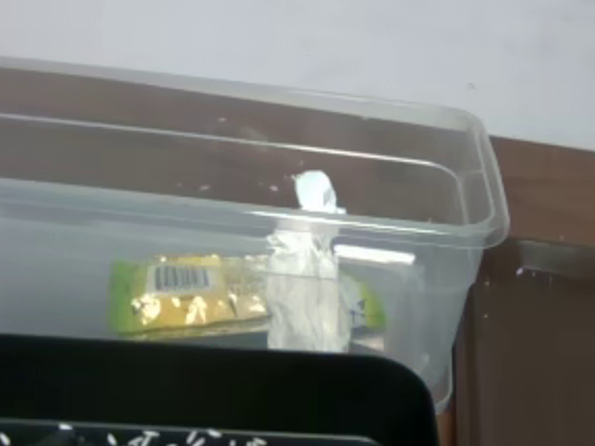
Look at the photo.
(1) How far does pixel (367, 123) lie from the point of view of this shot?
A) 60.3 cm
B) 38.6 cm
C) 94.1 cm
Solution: B
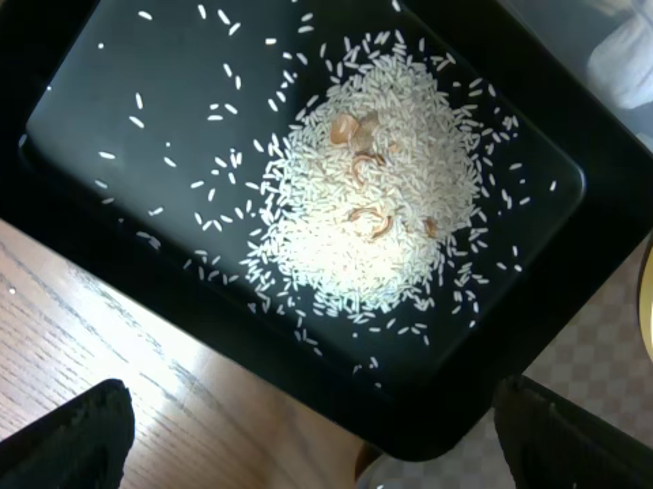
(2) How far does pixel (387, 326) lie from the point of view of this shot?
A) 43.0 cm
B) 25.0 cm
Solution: B
